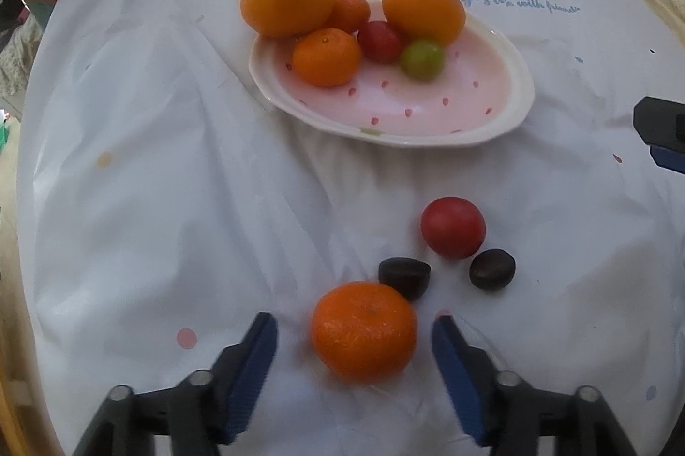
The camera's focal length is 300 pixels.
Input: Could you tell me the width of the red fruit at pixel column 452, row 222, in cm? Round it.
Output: 3cm
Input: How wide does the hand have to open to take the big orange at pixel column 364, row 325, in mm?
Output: 41mm
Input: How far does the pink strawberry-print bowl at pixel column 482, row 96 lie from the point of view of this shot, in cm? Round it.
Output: 18cm
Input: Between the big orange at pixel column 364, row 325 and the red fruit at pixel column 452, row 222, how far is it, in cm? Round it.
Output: 6cm
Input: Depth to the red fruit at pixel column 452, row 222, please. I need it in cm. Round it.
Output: 13cm
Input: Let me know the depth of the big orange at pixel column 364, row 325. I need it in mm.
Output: 109mm
